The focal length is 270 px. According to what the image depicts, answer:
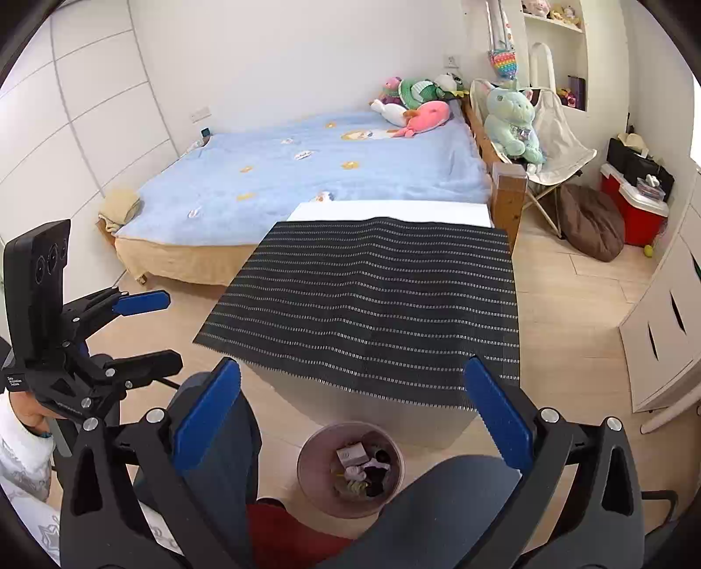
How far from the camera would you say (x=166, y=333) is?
3.519 feet

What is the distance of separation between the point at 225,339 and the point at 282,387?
19.0 centimetres

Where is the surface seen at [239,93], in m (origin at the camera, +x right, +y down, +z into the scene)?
(-0.789, -1.359, 1.445)

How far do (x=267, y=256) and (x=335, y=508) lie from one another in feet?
1.735

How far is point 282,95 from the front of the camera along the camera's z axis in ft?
4.665

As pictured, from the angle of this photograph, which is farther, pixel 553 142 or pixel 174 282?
pixel 174 282

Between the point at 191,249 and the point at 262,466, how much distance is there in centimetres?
76.8

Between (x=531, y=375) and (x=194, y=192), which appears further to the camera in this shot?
(x=194, y=192)

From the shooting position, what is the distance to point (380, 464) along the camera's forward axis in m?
0.555

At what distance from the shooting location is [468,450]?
0.559m

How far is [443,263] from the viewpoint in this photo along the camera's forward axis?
360 millimetres

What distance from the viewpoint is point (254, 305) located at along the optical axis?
380 millimetres

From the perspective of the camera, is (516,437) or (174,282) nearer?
(516,437)

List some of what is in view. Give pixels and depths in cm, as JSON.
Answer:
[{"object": "white table", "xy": [394, 212], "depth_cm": 47.4}, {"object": "blue bed", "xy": [307, 175], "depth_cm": 87.1}]

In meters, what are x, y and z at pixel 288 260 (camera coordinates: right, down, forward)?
(-0.102, -0.039, 0.439)

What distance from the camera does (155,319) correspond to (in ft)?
3.800

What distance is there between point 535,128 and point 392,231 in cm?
119.4

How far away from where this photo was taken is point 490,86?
32.85 inches
